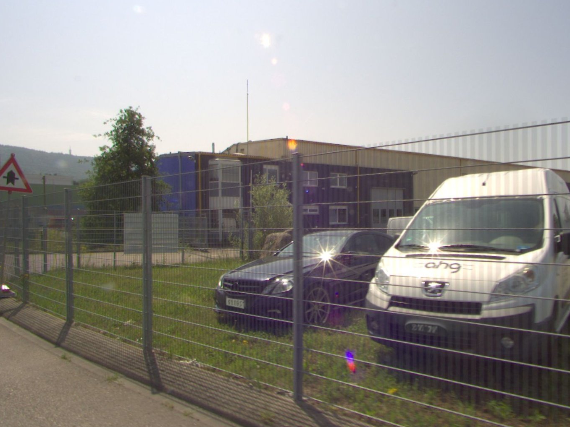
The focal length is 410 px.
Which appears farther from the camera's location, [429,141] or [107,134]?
[107,134]

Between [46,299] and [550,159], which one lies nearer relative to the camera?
[550,159]

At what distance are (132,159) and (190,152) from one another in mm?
4058

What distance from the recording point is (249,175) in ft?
108

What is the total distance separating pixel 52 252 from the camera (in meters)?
7.51

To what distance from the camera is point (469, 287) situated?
361 centimetres

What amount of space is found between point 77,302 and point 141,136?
2601cm

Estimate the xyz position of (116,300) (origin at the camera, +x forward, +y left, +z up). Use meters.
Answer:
(8.27, 3.27, -1.65)

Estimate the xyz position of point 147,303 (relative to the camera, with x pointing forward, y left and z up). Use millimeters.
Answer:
(8148, 2647, -1668)

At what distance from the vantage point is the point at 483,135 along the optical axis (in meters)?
2.61

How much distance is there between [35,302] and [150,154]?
2494 centimetres

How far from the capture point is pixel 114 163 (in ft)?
100

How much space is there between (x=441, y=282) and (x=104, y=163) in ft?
103

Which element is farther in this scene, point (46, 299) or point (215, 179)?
point (215, 179)

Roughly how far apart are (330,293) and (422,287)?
2.43 m

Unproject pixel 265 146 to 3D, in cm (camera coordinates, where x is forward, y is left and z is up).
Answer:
(3768, 170, 582)

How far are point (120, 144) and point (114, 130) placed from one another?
130 cm

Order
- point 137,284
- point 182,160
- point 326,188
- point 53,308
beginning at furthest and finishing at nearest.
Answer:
point 326,188 > point 182,160 > point 137,284 > point 53,308

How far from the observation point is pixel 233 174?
3157 centimetres

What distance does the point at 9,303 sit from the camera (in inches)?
333

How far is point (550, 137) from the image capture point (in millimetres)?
2312

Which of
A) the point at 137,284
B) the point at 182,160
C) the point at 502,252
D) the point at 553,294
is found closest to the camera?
the point at 553,294

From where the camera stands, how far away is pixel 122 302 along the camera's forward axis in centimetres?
823
